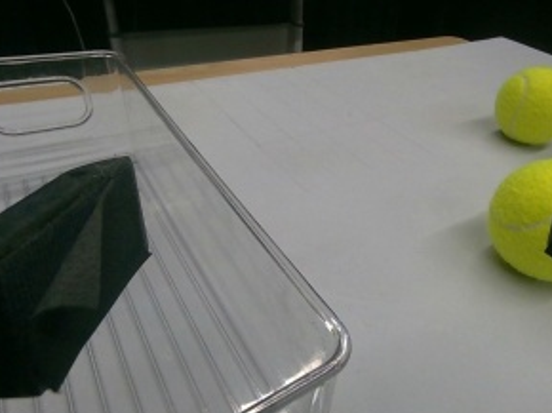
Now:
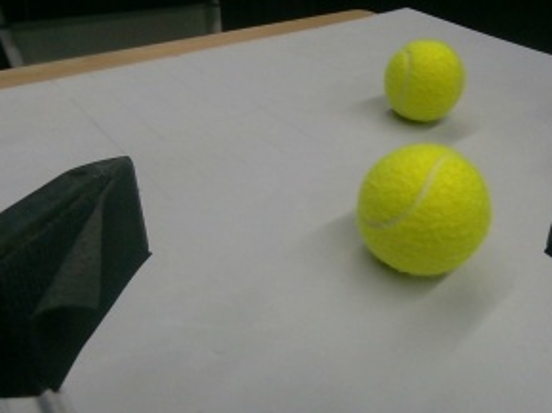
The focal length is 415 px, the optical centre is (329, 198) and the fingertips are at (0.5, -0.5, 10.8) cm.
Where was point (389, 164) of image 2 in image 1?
[530, 174]
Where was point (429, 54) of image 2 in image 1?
[547, 80]
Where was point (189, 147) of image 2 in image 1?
[316, 148]
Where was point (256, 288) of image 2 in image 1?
[391, 275]
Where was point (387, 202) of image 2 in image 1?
[529, 207]
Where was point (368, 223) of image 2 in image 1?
[504, 226]
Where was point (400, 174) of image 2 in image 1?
[543, 183]
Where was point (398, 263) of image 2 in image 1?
[529, 267]
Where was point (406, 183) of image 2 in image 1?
[549, 192]
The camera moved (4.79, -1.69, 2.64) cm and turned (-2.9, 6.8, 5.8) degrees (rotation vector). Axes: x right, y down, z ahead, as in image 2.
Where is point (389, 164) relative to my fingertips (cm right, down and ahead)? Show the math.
Match in image 1: (530, 174)
Lens distortion: small
Without the rotation = (530, 174) rotated by (2.9, -6.8, -5.8) degrees = (469, 138)
Parallax in x = 469 - 389 = 80 px
Pixels from centre = 469 - 329 = 140 px
Depth = (focal length * move right - pixels from centre * move ahead) / parallax = (415 * 4.79 - 140 * 2.64) / 80 = (1987.85 - 369.6) / 80 = 1618.25 / 80 = 20.2 cm
Right of the camera = (x - centre x) * depth / focal length = (389 - 329) * 20.2 / 415 = 2.9 cm
Down from the camera = (y - centre y) * depth / focal length = (164 - 198) * 20.2 / 415 = -1.7 cm
From the fingertips = (right, down, depth) - fingertips = (2.9, -1.7, 20.2) - (0.5, -0.5, 10.8) = (2.4, -1.2, 9.4) cm
Between the fingers? no
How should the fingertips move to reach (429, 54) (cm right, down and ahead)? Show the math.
Match in image 1: (547, 80)
Lens distortion: small
Without the rotation = (547, 80) rotated by (2.9, -6.8, -5.8) degrees = (477, 45)
Parallax in x = 477 - 429 = 48 px
Pixels from centre = 477 - 329 = 148 px
Depth = (focal length * move right - pixels from centre * move ahead) / parallax = (415 * 4.79 - 148 * 2.64) / 48 = (1987.85 - 390.72) / 48 = 1597.13 / 48 = 33.3 cm
Right of the camera = (x - centre x) * depth / focal length = (429 - 329) * 33.3 / 415 = 8.0 cm
Down from the camera = (y - centre y) * depth / focal length = (54 - 198) * 33.3 / 415 = -11.6 cm
From the fingertips = (right, down, depth) - fingertips = (8.0, -11.6, 33.3) - (0.5, -0.5, 10.8) = (7.5, -11.1, 22.5) cm
Between the fingers? no
